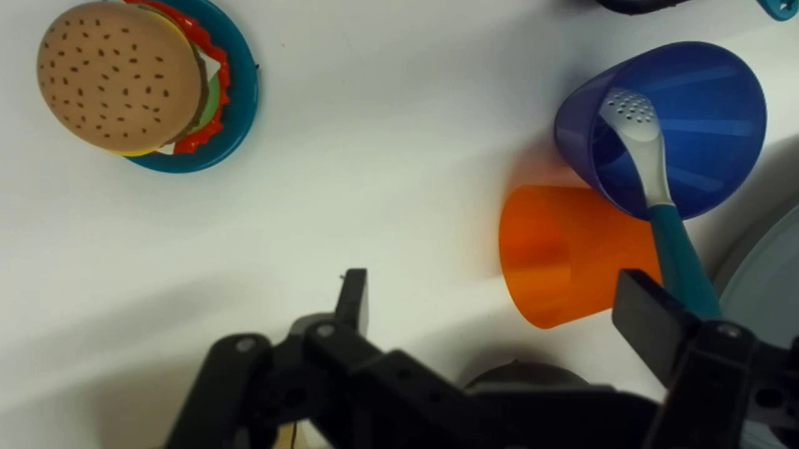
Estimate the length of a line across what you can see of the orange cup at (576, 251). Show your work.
Physical span ~ 9.7 cm
Edge pixels: (546, 158), (597, 313)
Apparent span = sqrt((597 - 546)**2 + (313 - 158)**2) = 163 px
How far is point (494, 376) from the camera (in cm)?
30.4
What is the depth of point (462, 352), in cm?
31.1
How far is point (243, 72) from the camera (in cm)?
24.7
